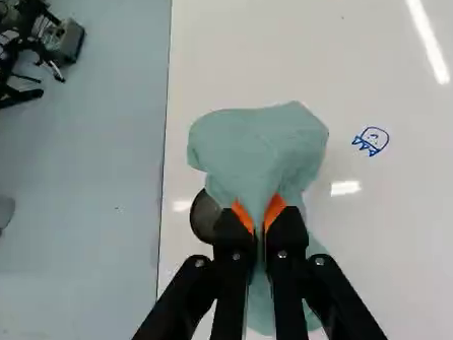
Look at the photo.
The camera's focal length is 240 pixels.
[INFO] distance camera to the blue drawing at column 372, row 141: 33.1 cm
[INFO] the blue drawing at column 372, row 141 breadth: 3.7 cm
